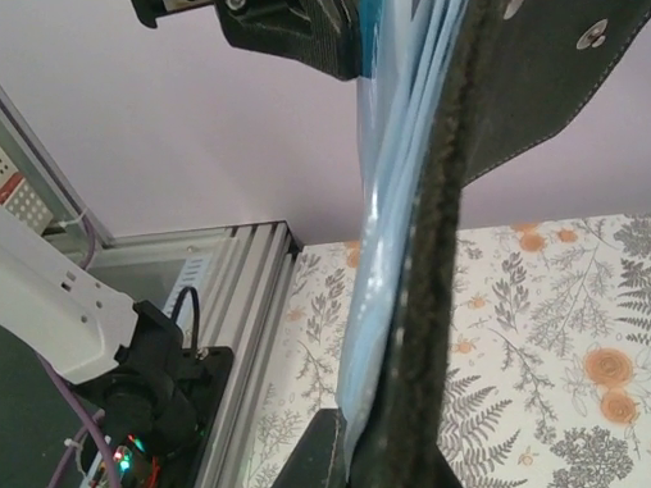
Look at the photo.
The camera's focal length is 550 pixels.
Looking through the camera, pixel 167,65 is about 25 in away.
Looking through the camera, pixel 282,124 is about 26 in away.
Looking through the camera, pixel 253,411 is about 22 in away.
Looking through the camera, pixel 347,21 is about 5 in away.
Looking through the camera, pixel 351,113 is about 25 in away.
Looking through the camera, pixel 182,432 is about 20 in away.
